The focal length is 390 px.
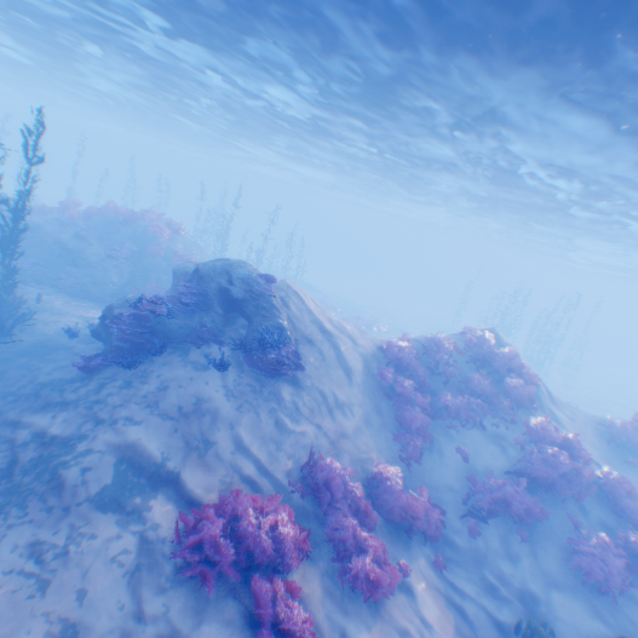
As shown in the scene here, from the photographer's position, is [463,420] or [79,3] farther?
[79,3]

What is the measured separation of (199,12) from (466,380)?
16.7 m

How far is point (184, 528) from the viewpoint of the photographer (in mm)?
7113

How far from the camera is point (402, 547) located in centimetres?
949

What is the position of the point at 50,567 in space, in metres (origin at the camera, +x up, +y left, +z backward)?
(-3.89, 4.24, -6.13)

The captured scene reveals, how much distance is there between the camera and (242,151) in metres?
43.8

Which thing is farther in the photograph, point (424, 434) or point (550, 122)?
point (550, 122)

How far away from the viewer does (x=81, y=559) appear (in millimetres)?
6297

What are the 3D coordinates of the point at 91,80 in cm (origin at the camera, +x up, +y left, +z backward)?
(1954, 1865, -2987)

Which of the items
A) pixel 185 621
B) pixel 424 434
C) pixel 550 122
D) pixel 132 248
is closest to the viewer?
pixel 185 621

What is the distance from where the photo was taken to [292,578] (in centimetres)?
727

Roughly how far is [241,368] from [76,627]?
19.7ft

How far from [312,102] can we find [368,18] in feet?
30.1

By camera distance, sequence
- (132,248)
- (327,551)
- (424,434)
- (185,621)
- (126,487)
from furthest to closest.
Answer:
(132,248) → (424,434) → (327,551) → (126,487) → (185,621)

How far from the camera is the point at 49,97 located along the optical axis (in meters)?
47.1

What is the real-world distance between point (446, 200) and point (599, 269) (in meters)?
30.3

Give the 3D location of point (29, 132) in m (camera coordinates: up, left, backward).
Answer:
(6.47, 10.04, -12.66)

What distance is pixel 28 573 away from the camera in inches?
237

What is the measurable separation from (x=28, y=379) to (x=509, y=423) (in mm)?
14841

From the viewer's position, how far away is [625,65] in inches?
391

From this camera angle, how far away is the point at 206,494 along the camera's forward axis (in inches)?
310

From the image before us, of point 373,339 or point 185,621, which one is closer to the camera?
point 185,621

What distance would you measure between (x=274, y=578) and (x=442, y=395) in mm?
8742
